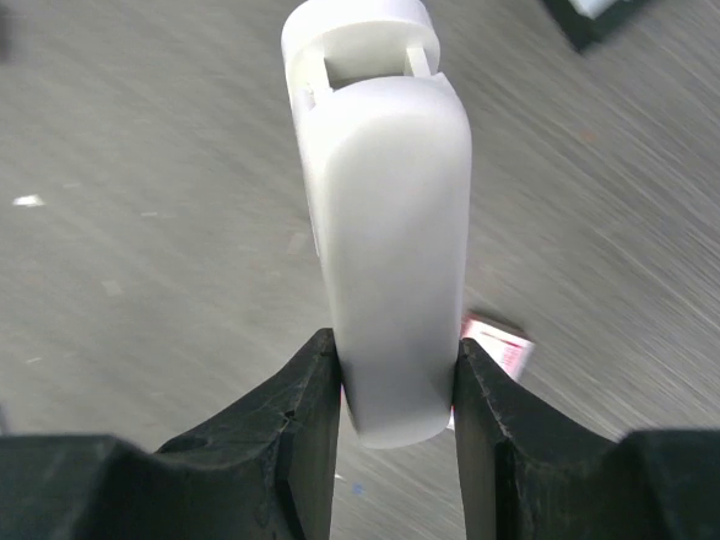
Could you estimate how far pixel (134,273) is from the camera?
Approximately 32.1 centimetres.
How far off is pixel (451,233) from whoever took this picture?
About 9.4 centimetres from the camera.
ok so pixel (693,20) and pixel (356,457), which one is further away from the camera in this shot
I think pixel (356,457).
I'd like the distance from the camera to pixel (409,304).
That's 10.7 centimetres.
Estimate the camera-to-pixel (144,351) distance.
Pixel (144,351) sits about 33.3 centimetres away.
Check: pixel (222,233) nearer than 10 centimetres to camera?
no
